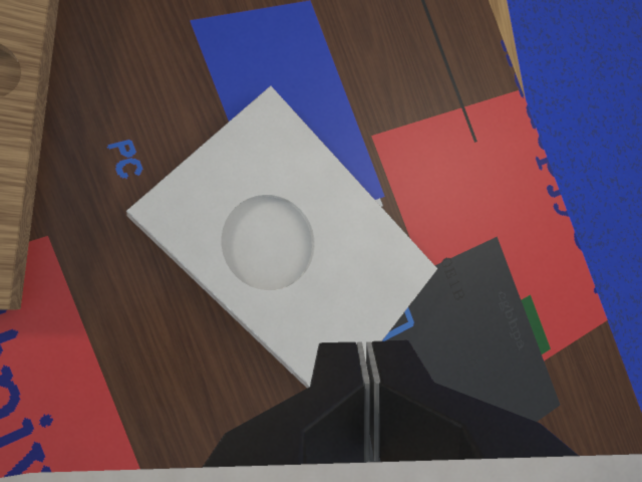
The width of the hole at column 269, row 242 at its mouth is 4.7cm.
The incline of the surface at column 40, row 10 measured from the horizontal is 1°.
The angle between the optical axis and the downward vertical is 22°.
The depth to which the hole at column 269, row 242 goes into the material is 0.4cm.
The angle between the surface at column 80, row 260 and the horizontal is 0°.
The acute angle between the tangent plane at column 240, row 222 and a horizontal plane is 0°.
